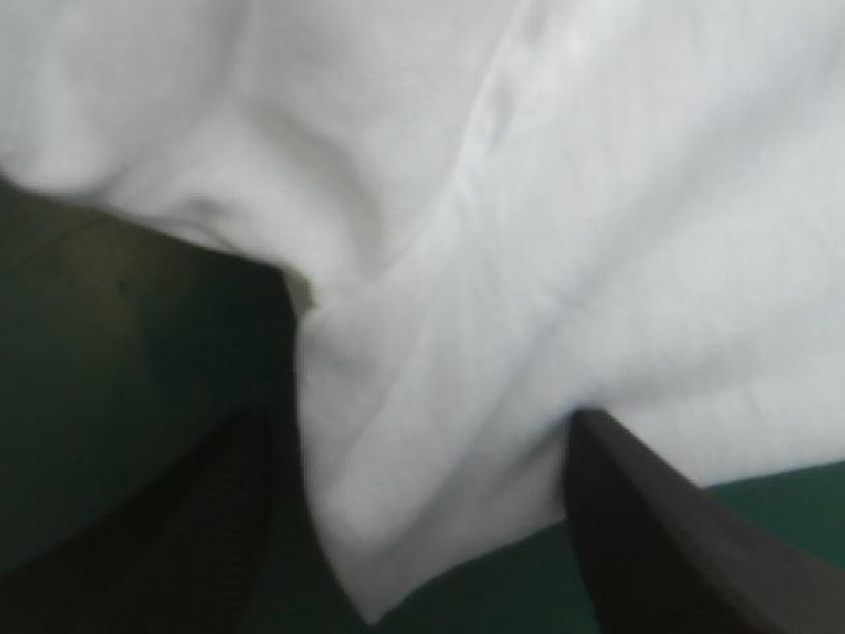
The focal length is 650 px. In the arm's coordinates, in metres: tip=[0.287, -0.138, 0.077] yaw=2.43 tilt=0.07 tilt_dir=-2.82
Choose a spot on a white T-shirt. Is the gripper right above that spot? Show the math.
White T-shirt: pixel (555, 198)
Spot straight below the gripper: (425, 455)
Error right in the image ≈ 0.022 m
Error up in the image ≈ 0.047 m
Image right, in the arm's axes = (cos(yaw), sin(yaw)) = (cos(2.43), sin(2.43)) = (-0.757, 0.653)
Image up, in the arm's axes = (-sin(yaw), cos(yaw)) = (-0.653, -0.757)
Move = error right × image right + error up × image up = 0.022 × (-0.757, 0.653) + 0.047 × (-0.653, -0.757) = (-0.047, -0.021) m
Target = tip + move = (0.287, -0.138) + (-0.047, -0.021) = (0.240, -0.159) m
Length of the move = √((-0.047)² + (-0.021)²) = 0.051 m
Lined up (within 0.02 m)? 0.051 ≥ 0.02, so no
